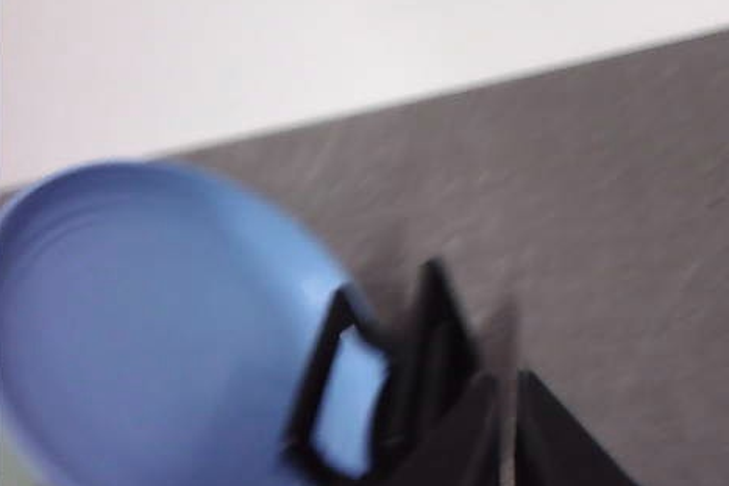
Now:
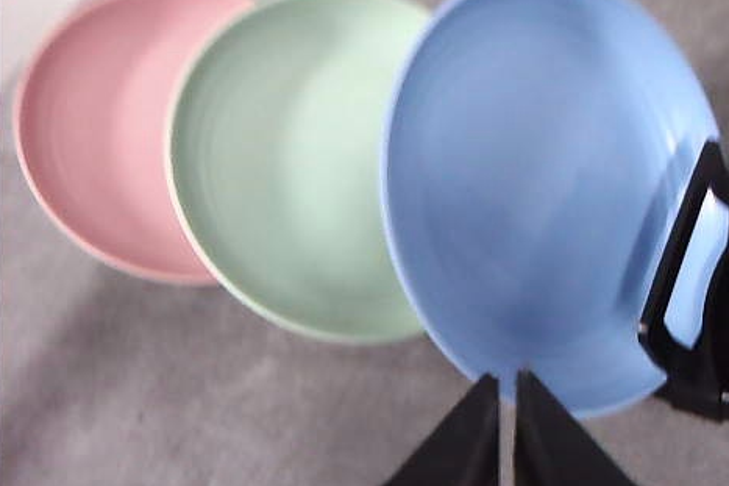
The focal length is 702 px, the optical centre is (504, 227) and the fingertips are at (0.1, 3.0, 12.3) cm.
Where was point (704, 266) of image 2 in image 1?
[362, 414]
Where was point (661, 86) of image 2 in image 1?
[299, 263]
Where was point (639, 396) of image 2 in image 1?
out of view
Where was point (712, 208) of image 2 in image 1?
[360, 360]
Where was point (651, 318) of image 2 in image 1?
[295, 435]
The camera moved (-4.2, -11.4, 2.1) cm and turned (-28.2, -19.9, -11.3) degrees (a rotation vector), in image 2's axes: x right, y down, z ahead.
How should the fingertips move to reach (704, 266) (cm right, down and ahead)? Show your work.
Same point in image 1: (362, 414)
Lens distortion: small
Corrected for the turn = (362, 414) rotated by (28.2, 19.9, 11.3) degrees = (613, 53)
Parallax in y = 53 - 266 = -213 px
Pixels from centre = 53 - 227 = -174 px
Depth = (focal length * move down - pixels from centre * move ahead) / parallax = (702 * (-11.4) - (-174) * 2.1) / (-213) = (-8002.8 - (-365.4)) / (-213) = -7637.4 / (-213) = 35.9 cm
Right of the camera = (x - centre x) * depth / focal length = (704 - 504) * 35.9 / 702 = 10.2 cm
Down from the camera = (y - centre y) * depth / focal length = (266 - 227) * 35.9 / 702 = 2.0 cm
Offset = (right, down, depth) - fingertips = (10.2, 2.0, 35.9) - (0.1, 3.0, 12.3) = (10.1, -1.0, 23.6) cm
Between the fingers? no
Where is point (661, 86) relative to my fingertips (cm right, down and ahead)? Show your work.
Same point in image 1: (299, 263)
Lens distortion: small
Corrected for the turn = (299, 263) rotated by (28.2, 19.9, 11.3) degrees = (577, -120)
Parallax in y = -120 - 86 = -206 px
Pixels from centre = -120 - 227 = -347 px
Depth = (focal length * move down - pixels from centre * move ahead) / parallax = (702 * (-11.4) - (-347) * 2.1) / (-206) = (-8002.8 - (-728.7)) / (-206) = -7274.1 / (-206) = 35.3 cm
Right of the camera = (x - centre x) * depth / focal length = (661 - 504) * 35.3 / 702 = 7.9 cm
Down from the camera = (y - centre y) * depth / focal length = (86 - 227) * 35.3 / 702 = -7.1 cm
Offset = (right, down, depth) - fingertips = (7.9, -7.1, 35.3) - (0.1, 3.0, 12.3) = (7.8, -10.1, 23.0) cm
Between the fingers? no
